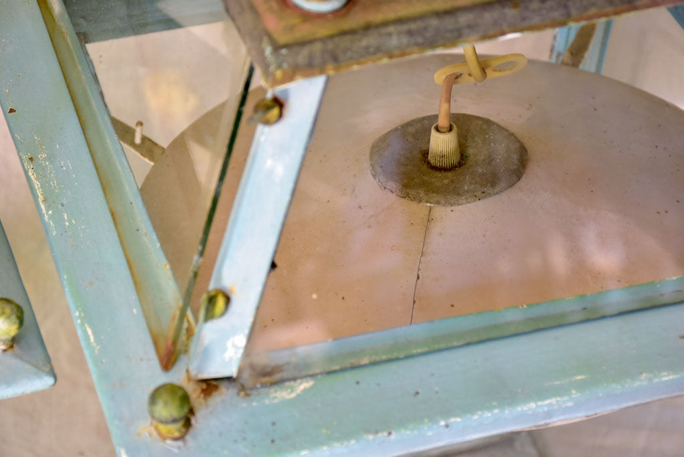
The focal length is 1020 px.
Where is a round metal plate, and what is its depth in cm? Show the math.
Pixel: (458, 183)
Endpoints: (371, 164), (526, 158)
Span in pixels = sqrt((526 - 371)^2 + (164 - 158)^2) = 155 px
Real span: about 9.3 cm
Distance = focal length * real span / span in pixels = 1020 * 9.3 / 155 = 61.2 cm
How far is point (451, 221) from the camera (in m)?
0.583
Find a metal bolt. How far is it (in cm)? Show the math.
Pixel: (169, 411)
Endpoints: (166, 384), (174, 438)
Span in pixels = sqrt((174 - 166)^2 + (438 - 384)^2) = 55 px
Real span: about 2.2 cm
Distance = focal length * real span / span in pixels = 1020 * 2.2 / 55 = 40.8 cm
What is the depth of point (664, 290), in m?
0.458
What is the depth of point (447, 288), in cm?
55.3
